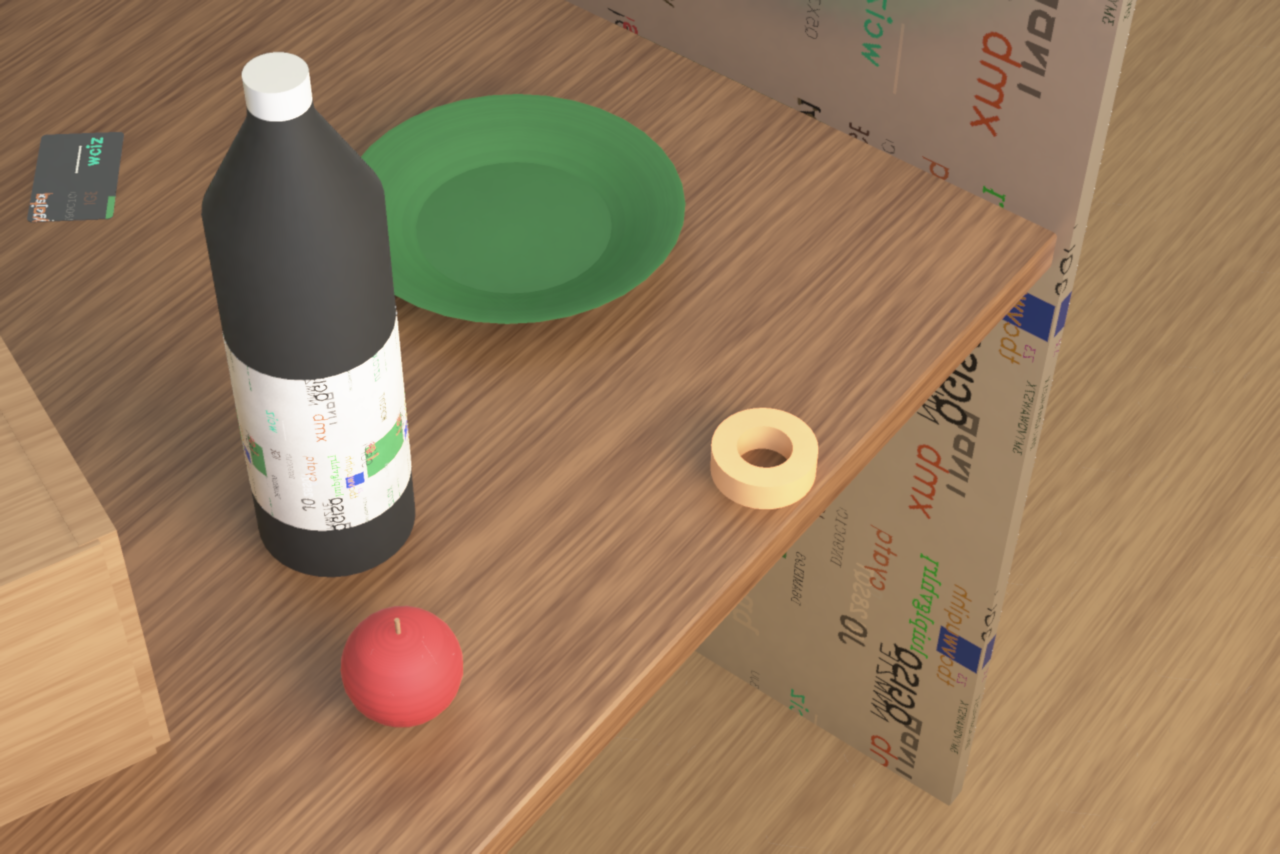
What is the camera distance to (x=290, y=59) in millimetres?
988

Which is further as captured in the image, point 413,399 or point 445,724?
point 413,399

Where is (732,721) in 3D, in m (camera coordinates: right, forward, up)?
(0.082, 1.911, -0.261)

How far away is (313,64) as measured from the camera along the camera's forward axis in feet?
4.87

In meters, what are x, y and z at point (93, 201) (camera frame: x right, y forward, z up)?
(-0.351, 1.385, 0.145)

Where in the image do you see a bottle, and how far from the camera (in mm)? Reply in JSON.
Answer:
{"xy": [310, 330], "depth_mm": 1042}

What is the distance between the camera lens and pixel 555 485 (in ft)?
4.03

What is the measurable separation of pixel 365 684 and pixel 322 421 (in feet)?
0.44

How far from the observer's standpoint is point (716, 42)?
1.47 metres

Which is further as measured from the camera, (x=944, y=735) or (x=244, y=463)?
(x=944, y=735)

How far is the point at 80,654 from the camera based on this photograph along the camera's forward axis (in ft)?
3.35

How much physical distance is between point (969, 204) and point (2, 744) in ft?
2.29

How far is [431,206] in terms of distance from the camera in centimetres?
138.1

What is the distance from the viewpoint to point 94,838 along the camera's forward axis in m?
1.07

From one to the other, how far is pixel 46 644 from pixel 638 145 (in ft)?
1.84

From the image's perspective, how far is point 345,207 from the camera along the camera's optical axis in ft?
3.32

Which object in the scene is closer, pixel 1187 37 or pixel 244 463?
pixel 244 463

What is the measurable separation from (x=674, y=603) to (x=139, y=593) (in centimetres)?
29.0
